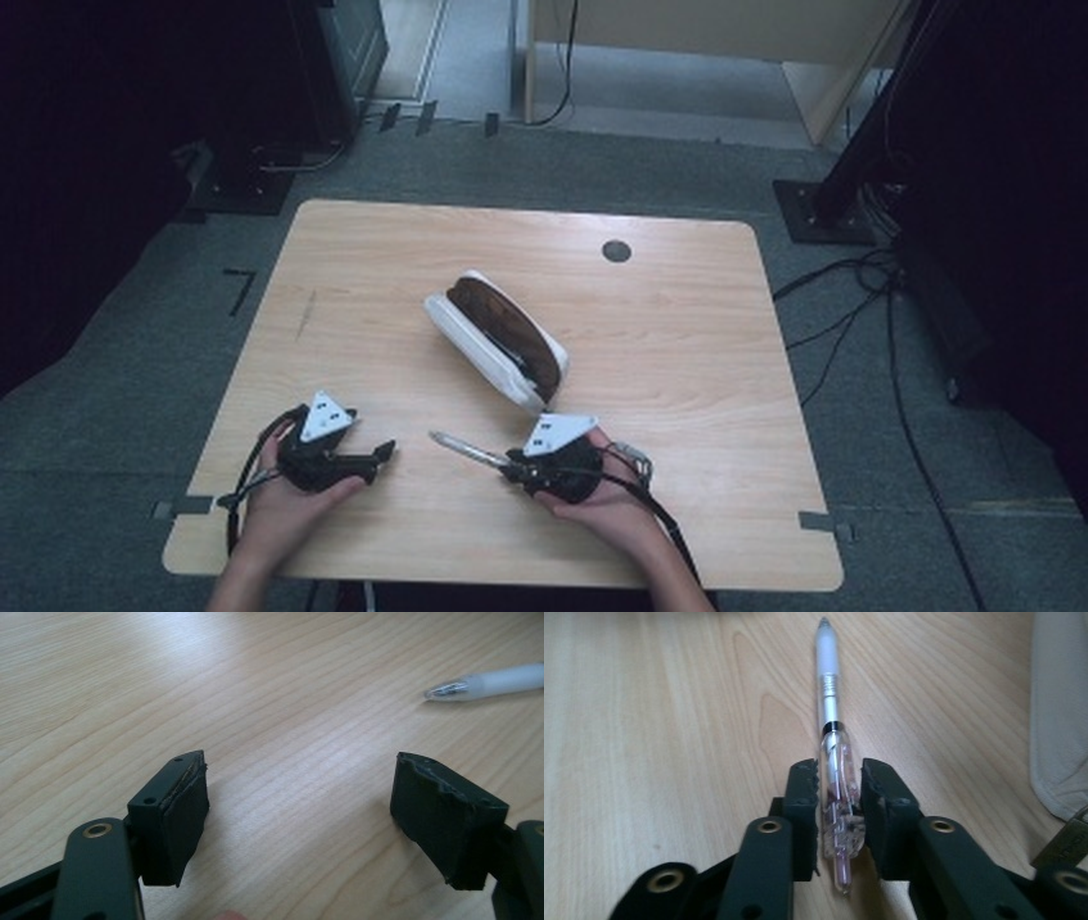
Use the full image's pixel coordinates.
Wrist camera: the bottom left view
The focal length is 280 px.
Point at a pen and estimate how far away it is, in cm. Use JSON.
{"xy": [488, 682], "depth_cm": 12.1}
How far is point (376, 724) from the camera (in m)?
0.123
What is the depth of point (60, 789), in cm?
10.8
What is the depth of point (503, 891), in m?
0.061
